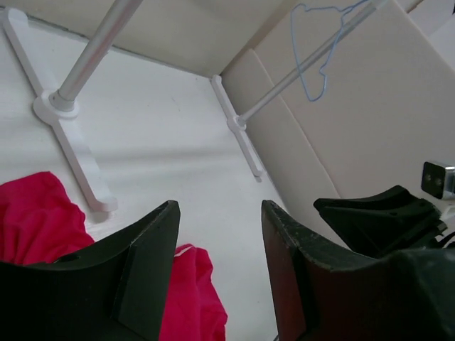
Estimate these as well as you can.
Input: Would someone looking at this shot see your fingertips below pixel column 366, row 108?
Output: yes
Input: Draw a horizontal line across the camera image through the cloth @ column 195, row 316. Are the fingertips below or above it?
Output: above
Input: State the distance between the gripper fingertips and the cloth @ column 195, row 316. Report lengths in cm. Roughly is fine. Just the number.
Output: 27
